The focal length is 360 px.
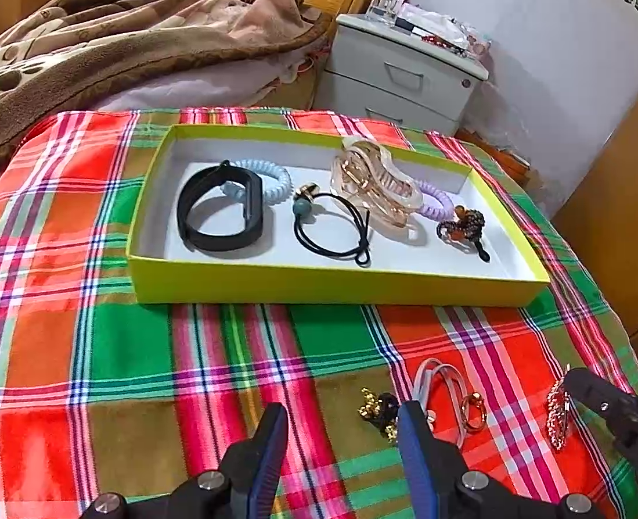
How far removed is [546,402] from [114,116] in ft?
1.461

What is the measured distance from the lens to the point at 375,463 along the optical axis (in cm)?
14.4

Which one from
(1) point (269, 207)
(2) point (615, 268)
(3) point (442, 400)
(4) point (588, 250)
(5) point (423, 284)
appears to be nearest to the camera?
(3) point (442, 400)

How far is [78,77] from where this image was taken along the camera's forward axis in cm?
36.6

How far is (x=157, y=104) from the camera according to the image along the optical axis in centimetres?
45.3

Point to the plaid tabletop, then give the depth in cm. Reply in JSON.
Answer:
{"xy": [55, 385], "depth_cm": 12.8}

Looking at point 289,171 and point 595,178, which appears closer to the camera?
point 289,171

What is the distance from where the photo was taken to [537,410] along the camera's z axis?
186 millimetres

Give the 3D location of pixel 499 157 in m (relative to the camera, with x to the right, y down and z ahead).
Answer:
(0.602, -0.369, 1.079)

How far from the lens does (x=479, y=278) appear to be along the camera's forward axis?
0.205 metres

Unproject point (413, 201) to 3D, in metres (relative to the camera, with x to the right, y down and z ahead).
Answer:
(0.065, -0.041, 0.242)

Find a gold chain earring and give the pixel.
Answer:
(558, 414)

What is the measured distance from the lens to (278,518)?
11.8cm

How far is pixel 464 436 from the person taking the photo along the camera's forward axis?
0.531 feet

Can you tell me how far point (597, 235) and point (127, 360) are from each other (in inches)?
51.70

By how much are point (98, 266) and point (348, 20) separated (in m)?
0.864

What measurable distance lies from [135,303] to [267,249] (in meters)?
0.086

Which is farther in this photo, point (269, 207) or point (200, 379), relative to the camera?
point (269, 207)

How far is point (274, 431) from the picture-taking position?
0.095 m
